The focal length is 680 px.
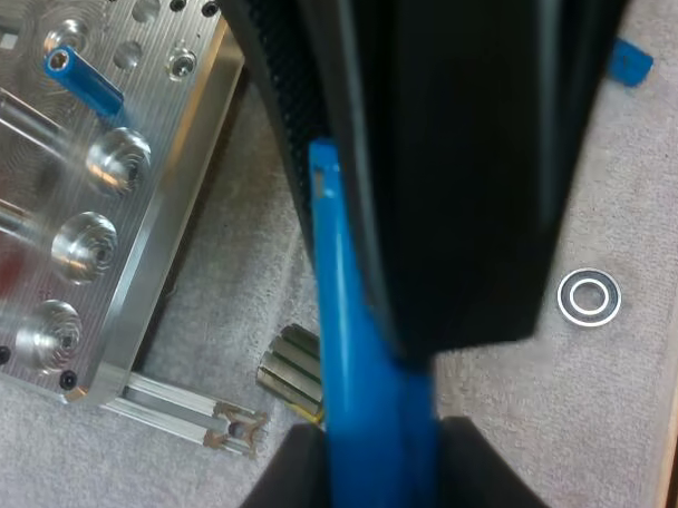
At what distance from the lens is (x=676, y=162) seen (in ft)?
1.16

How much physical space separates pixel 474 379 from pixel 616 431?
0.07m

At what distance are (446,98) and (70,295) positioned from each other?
13.34 inches

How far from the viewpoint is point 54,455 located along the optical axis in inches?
15.91

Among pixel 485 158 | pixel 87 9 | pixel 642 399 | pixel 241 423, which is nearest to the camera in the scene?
pixel 485 158

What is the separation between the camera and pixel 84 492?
1.289ft

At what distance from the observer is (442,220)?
0.235ft

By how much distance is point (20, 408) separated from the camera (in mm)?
418

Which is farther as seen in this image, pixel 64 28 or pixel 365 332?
pixel 64 28

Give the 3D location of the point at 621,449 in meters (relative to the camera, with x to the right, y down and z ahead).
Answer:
(0.136, 0.094, 0.325)

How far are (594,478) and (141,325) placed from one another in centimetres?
24.8

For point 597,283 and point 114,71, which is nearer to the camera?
point 597,283

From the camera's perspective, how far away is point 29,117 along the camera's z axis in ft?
1.23

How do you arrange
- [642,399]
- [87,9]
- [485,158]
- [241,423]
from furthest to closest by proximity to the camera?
[87,9] > [241,423] > [642,399] > [485,158]

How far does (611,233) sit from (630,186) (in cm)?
2.7

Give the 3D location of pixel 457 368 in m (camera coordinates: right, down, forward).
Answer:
(0.062, 0.060, 0.355)

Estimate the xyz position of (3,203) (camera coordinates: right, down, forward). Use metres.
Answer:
(-0.181, -0.027, 0.375)

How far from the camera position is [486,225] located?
0.07 metres

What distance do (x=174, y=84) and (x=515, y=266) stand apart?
340mm

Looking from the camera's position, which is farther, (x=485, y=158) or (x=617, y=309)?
(x=617, y=309)

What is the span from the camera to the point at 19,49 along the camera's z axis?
0.42 metres

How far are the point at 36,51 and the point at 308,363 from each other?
25.2cm

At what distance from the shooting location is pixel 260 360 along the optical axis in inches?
13.88
